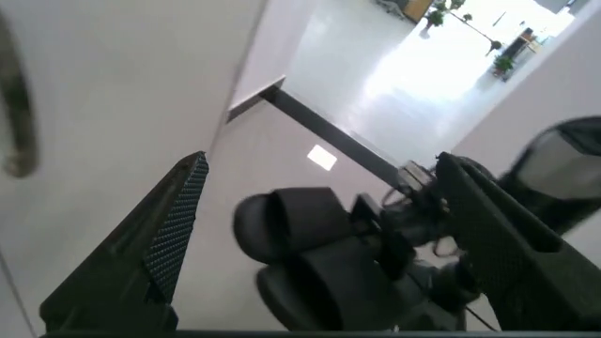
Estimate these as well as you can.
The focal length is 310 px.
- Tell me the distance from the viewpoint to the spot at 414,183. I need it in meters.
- Looks like 0.351 meters.
